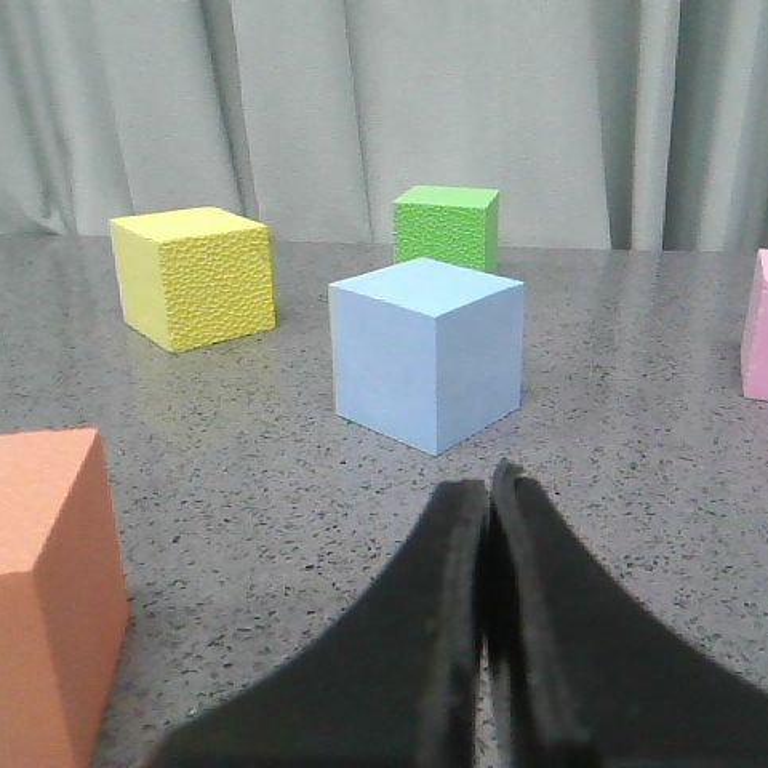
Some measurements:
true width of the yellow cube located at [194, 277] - 8 cm
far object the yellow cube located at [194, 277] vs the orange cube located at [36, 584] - the yellow cube
